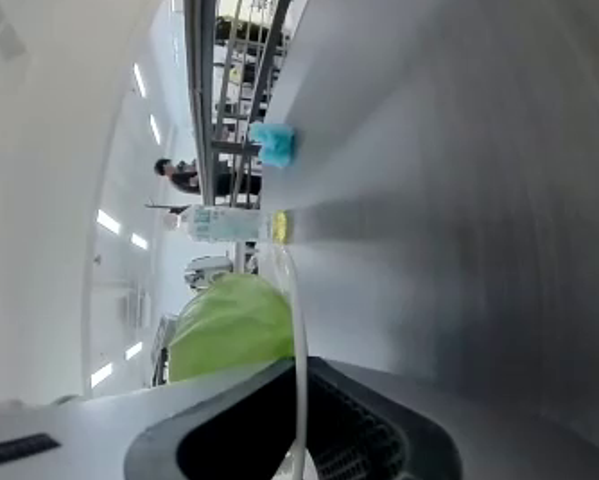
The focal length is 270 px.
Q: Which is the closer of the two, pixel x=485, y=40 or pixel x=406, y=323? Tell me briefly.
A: Weighing pixel x=485, y=40 against pixel x=406, y=323 for camera distance, the nearer is pixel x=485, y=40.
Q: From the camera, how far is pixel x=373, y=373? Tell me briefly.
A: The distance between the lens and pixel x=373, y=373 is 19.1cm.
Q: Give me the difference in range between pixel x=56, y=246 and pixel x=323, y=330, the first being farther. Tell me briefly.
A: Seen from the camera, pixel x=56, y=246 lies further off than pixel x=323, y=330 by about 185.4cm.
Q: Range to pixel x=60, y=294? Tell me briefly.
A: The z-distance from the camera to pixel x=60, y=294 is 211.5cm.
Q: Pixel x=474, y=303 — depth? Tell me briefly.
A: Along the camera's viewing axis, pixel x=474, y=303 is 11.8cm out.
